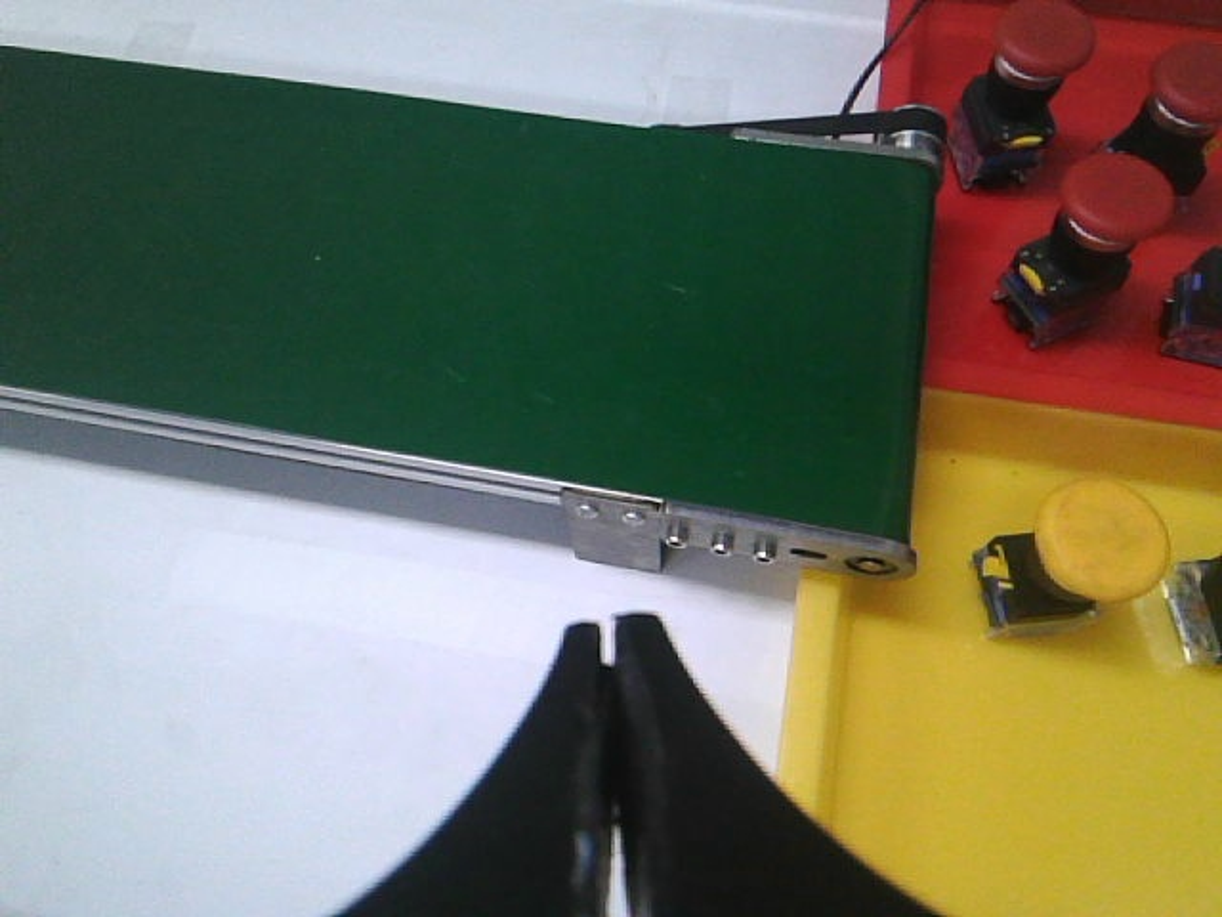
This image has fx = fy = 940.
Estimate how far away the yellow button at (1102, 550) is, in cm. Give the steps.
Physical size: about 3.7 cm
Opposite edges: (1102, 480), (1102, 600)
Size in the image = 600 - 480 = 120 px
Distance = focal length * physical size / size in the image = 940 * 3.7 / 120 = 29.0 cm
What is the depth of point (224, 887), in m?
0.33
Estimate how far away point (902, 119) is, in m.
0.36
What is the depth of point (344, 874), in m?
0.33
